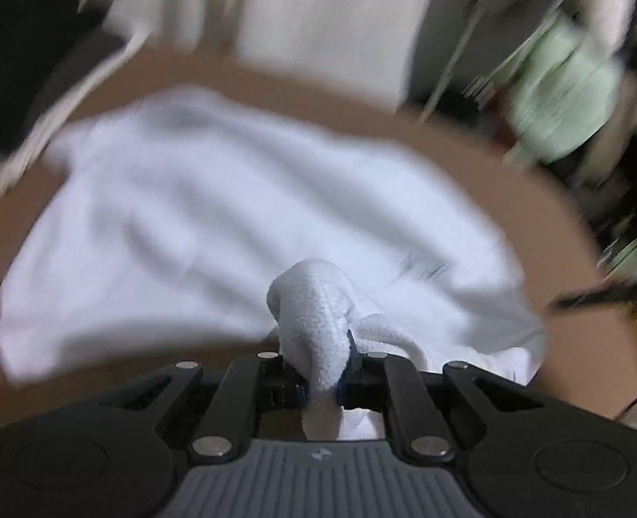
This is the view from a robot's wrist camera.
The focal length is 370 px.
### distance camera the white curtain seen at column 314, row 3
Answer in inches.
Roughly 26.8in

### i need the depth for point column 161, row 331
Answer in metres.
Roughly 0.282m

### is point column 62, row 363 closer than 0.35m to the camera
Yep

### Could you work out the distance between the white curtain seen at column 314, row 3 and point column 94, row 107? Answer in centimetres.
Roughly 51.9cm

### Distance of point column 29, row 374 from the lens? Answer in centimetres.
Roughly 21.8cm

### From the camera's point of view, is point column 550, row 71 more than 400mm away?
Yep

